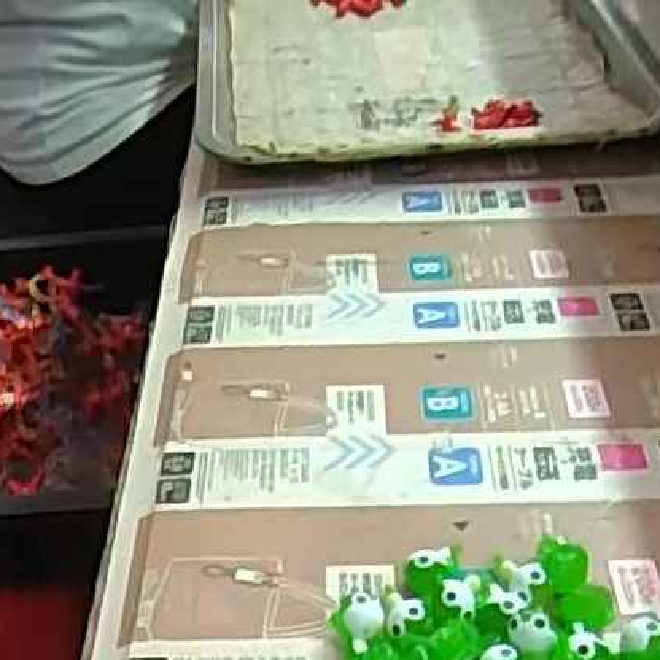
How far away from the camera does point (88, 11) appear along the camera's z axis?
0.997 meters

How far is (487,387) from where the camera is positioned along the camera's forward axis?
435 millimetres

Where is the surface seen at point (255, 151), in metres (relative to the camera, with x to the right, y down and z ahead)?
(-0.038, -0.091, 0.556)

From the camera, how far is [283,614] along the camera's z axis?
0.348 meters

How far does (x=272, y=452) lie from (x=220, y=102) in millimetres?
271

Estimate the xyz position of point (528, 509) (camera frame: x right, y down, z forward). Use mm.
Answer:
(72, 65, 383)

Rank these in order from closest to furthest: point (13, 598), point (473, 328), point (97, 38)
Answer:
point (473, 328) → point (13, 598) → point (97, 38)

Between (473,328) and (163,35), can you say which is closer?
(473,328)

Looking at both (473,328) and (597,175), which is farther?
(597,175)

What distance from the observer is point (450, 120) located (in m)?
0.625

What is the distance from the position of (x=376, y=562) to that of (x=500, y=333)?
14.1cm

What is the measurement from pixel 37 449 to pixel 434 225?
1.219 ft

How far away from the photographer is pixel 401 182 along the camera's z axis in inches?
22.46

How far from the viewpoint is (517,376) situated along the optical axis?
1.445 ft

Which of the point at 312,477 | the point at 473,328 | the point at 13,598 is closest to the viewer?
the point at 312,477

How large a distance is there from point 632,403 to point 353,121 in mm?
267

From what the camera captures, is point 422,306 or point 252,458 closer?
point 252,458

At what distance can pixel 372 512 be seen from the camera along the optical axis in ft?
1.255

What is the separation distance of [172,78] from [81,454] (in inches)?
16.98

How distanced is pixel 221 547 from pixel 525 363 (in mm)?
154

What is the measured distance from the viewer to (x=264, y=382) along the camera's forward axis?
445 mm

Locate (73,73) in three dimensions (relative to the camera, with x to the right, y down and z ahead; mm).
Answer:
(-244, -243, 1034)

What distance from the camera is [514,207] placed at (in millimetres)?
548
